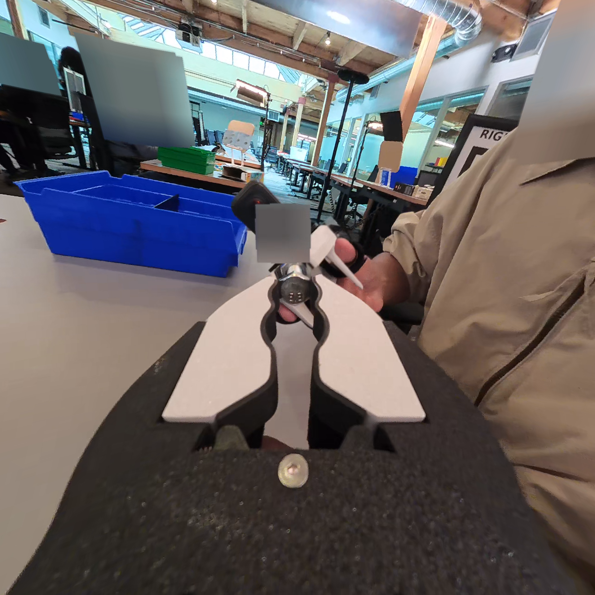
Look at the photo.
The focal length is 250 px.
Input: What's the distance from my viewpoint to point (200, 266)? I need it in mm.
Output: About 417 mm.
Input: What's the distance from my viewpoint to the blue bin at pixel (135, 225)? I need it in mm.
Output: About 367 mm.
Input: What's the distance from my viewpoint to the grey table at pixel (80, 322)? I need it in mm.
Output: About 280 mm.
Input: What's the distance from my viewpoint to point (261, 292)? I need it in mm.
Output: About 112 mm.
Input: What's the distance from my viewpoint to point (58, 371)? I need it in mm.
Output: About 224 mm.
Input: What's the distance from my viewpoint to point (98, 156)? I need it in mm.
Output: About 1903 mm.
